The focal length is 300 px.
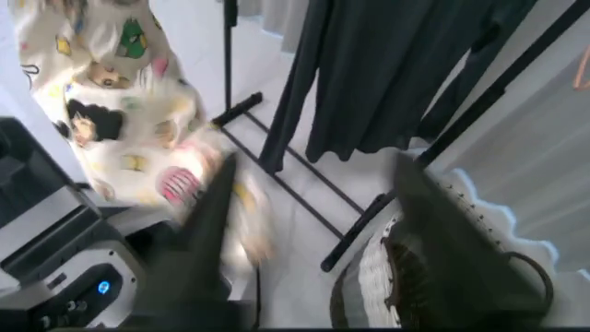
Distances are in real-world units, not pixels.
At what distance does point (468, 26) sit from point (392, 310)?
0.594 meters

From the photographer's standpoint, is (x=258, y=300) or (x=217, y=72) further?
(x=217, y=72)

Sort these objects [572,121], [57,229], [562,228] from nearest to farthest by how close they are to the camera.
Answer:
[57,229], [572,121], [562,228]

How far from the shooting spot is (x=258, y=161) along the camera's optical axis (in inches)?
47.18

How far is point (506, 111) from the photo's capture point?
1.053m

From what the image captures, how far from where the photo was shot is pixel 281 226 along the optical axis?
3.607 ft

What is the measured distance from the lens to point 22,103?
3.761ft

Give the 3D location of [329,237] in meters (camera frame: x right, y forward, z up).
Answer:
(0.138, 1.105, -0.258)

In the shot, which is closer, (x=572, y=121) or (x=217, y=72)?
(x=572, y=121)

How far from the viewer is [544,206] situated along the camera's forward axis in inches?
45.96

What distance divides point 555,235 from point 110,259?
5.120ft

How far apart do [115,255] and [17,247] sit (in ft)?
0.453

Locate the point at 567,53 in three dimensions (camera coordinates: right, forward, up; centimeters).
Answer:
(80.8, 85.9, 33.5)

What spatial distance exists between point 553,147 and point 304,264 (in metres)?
0.961

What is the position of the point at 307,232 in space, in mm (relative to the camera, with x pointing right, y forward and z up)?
(55, 1100, -240)

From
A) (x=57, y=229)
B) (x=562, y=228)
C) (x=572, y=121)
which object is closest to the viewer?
(x=57, y=229)

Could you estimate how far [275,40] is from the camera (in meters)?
1.634

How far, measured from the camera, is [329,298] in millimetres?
993

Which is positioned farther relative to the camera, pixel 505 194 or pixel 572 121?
pixel 505 194

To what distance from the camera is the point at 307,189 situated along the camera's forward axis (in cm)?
119.2

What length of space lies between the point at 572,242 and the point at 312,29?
1.359 metres

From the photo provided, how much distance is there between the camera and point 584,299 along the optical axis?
118.9cm

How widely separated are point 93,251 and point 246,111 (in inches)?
37.12
